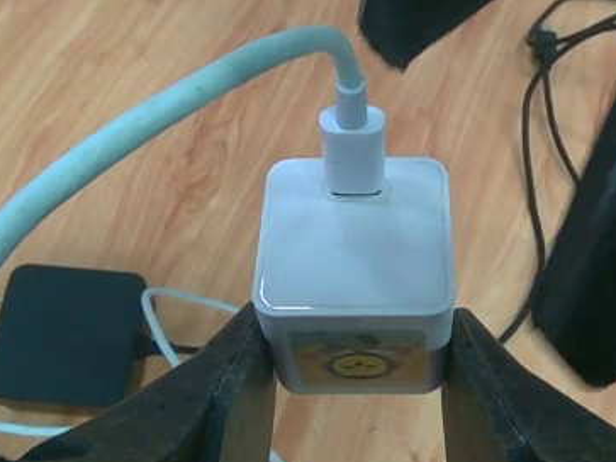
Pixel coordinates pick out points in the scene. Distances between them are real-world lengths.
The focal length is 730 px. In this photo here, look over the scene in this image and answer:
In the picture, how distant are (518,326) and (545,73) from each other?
160mm

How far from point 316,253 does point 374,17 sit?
1.75 inches

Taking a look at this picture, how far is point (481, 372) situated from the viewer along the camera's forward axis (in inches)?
4.07

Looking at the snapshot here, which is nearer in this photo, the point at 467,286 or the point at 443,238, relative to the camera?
the point at 443,238

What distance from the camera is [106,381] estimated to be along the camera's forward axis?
1.070 ft

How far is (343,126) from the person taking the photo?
0.380 ft

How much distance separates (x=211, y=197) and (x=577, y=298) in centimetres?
34.3

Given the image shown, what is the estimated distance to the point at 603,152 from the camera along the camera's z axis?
6.0cm

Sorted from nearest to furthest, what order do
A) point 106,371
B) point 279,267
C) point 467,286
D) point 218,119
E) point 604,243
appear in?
point 604,243
point 279,267
point 106,371
point 467,286
point 218,119

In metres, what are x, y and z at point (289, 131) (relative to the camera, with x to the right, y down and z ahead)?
(-0.010, -0.056, 0.416)

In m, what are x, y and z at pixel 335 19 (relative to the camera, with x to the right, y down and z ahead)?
(0.018, -0.130, 0.450)

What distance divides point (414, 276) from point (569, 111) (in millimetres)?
349

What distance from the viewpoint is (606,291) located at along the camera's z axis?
6.2cm

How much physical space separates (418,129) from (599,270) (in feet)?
1.193

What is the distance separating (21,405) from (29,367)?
0.028m

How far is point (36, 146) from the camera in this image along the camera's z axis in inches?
16.11

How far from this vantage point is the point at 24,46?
0.438 m

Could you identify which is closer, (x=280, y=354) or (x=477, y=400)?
(x=477, y=400)

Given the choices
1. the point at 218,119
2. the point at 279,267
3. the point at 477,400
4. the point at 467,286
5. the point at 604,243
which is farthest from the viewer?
the point at 218,119

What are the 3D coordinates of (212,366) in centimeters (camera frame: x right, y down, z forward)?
(-1.3, 1.9, 10.7)

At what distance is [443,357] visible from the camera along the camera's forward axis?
123mm

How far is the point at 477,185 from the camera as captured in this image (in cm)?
40.3
